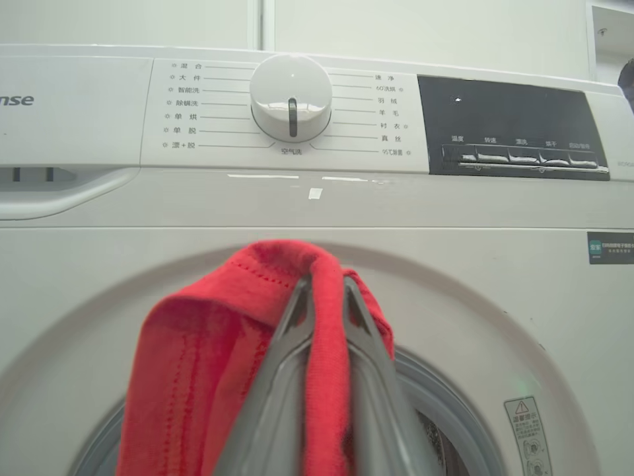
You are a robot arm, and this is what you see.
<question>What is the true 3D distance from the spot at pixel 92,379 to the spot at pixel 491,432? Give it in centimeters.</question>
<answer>It's about 25.2 centimeters.</answer>
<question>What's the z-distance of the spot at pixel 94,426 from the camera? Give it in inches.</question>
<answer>The camera is 7.3 inches from the spot at pixel 94,426.</answer>
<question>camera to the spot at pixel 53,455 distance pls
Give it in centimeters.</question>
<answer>Depth: 18.4 centimeters.</answer>
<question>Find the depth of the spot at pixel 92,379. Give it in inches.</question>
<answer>Maybe 7.4 inches.</answer>
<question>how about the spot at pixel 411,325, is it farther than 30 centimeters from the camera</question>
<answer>Nope</answer>
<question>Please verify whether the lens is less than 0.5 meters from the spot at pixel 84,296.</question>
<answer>Yep</answer>
